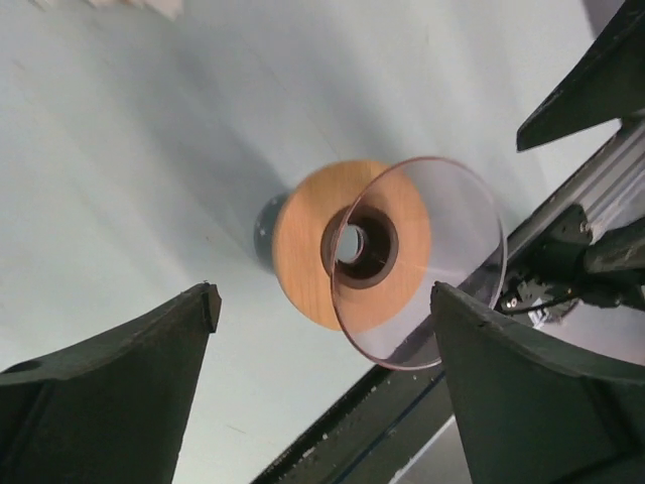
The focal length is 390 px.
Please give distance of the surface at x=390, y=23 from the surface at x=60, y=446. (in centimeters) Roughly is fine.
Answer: 46
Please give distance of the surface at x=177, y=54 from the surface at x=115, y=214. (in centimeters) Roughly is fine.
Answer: 15
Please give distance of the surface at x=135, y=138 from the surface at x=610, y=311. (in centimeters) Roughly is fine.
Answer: 72
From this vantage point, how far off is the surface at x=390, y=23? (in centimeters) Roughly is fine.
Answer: 42
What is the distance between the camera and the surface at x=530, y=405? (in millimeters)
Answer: 79
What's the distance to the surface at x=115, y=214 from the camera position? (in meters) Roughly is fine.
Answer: 0.34
